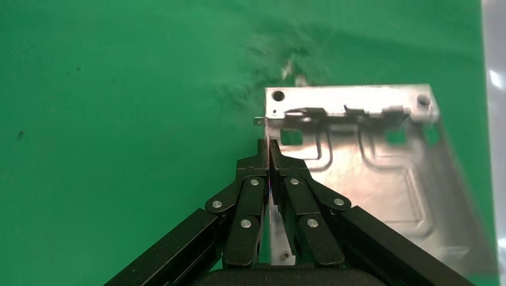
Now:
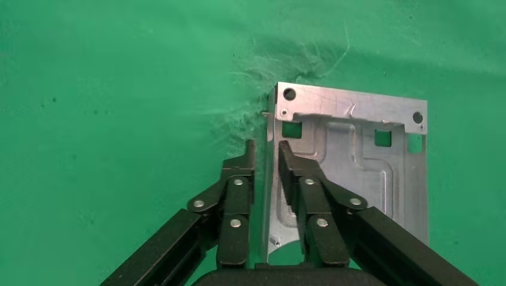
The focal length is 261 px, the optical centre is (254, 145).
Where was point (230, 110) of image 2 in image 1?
[233, 81]
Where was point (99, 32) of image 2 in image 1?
[116, 11]
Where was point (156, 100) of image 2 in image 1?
[168, 71]
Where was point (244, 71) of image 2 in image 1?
[245, 47]
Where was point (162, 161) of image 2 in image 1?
[174, 124]
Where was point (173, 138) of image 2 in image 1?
[183, 105]
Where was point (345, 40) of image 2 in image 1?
[332, 21]
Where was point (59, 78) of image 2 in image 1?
[82, 52]
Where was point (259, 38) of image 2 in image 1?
[257, 18]
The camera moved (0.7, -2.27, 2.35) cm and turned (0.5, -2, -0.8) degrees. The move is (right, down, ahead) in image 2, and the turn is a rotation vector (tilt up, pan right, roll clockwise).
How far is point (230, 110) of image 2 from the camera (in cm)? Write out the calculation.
Same point in image 1: (233, 81)
Lens distortion: small
With the camera's turn undone = (233, 81) rotated by (-0.5, 2, 0.8) degrees = (243, 83)
Parallax in y = 83 - 110 = -27 px
Pixels from centre = 83 - 145 = -62 px
Depth = (focal length * move down - pixels from centre * move ahead) / parallax = (261 * (-2.27) - (-62) * 2.35) / (-27) = (-592.47 - (-145.7)) / (-27) = -446.77 / (-27) = 16.5 cm
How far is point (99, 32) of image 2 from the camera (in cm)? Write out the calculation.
Same point in image 1: (116, 11)
Lens distortion: small
With the camera's turn undone = (116, 11) rotated by (-0.5, 2, 0.8) degrees = (130, 14)
Parallax in x = 130 - 99 = 31 px
Pixels from centre = 130 - 254 = -124 px
Depth = (focal length * move right - pixels from centre * move ahead) / parallax = (261 * 0.7 - (-124) * 2.35) / 31 = (182.7 - (-291.4)) / 31 = 474.1 / 31 = 15.3 cm
